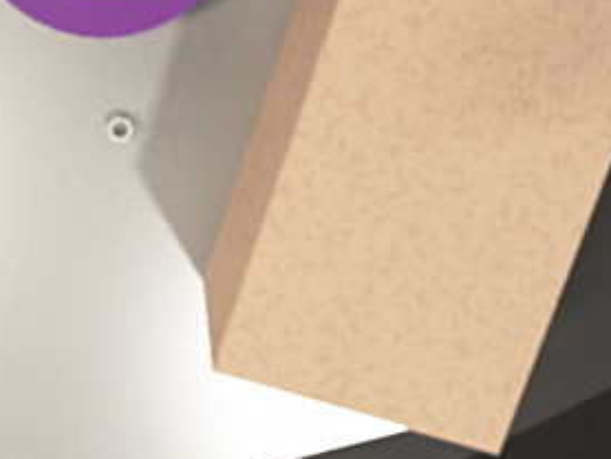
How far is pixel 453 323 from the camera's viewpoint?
0.28 meters

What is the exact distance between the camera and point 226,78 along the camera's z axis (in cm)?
34.2

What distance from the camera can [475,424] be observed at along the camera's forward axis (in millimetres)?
292

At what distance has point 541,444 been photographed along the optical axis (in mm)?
1420

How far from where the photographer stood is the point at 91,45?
331 millimetres

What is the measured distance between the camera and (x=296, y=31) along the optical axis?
314 millimetres

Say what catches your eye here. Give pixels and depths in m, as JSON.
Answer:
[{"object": "nut", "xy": [126, 122], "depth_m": 0.336}, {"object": "box", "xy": [431, 151], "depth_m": 0.266}]

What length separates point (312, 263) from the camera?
269 millimetres
